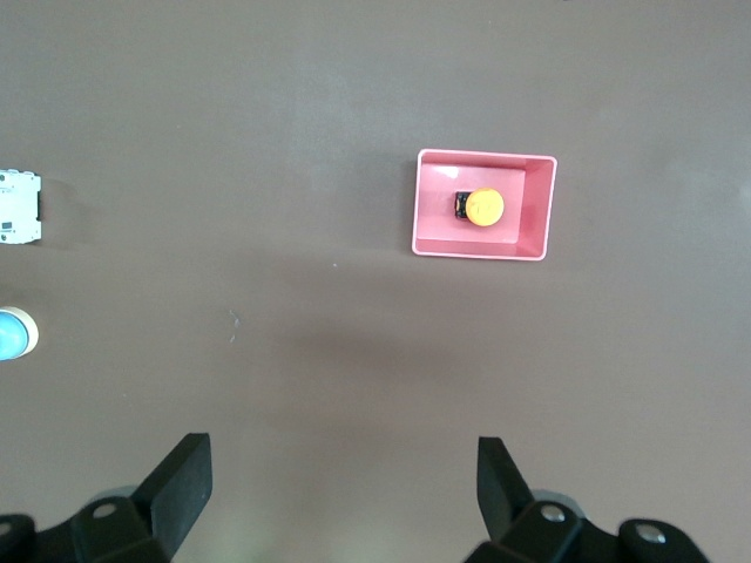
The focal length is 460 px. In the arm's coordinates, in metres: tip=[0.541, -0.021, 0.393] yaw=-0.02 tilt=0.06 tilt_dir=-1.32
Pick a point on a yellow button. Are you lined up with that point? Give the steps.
Yellow button: at (484, 202)
Where the gripper would land: (360, 275)
Gap right in the image ≈ 0.127 m
Gap up in the image ≈ 0.087 m
Image right, in the arm's axes = (cos(yaw), sin(yaw)) = (cos(-0.02), sin(-0.02)) = (1.000, -0.020)
Image up, in the arm's axes = (-sin(yaw), cos(yaw)) = (0.020, 1.000)
Move = gap right · image right + gap up · image up = 0.127 · (1.000, -0.020) + 0.087 · (0.020, 1.000) = (0.129, 0.084) m
New position = tip + move = (0.541, -0.021) + (0.129, 0.084) = (0.670, 0.063) m
Length of the move = √(0.129² + 0.084²) = 0.154 m
Lined up (within 0.02 m)? 0.154 ≥ 0.02, so no
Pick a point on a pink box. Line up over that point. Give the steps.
Pink box: at (522, 178)
Where the gripper would land: (360, 275)
Gap right in the image ≈ 0.193 m
Gap up in the image ≈ 0.114 m
Image right, in the arm's axes = (cos(yaw), sin(yaw)) = (cos(-0.02), sin(-0.02)) = (1.000, -0.020)
Image up, in the arm's axes = (-sin(yaw), cos(yaw)) = (0.020, 1.000)
Move = gap right · image right + gap up · image up = 0.193 · (1.000, -0.020) + 0.114 · (0.020, 1.000) = (0.195, 0.110) m
New position = tip + move = (0.541, -0.021) + (0.195, 0.110) = (0.736, 0.089) m
Length of the move = √(0.195² + 0.110²) = 0.224 m
Already lined up (within 0.02 m)? 0.224 ≥ 0.02, so no
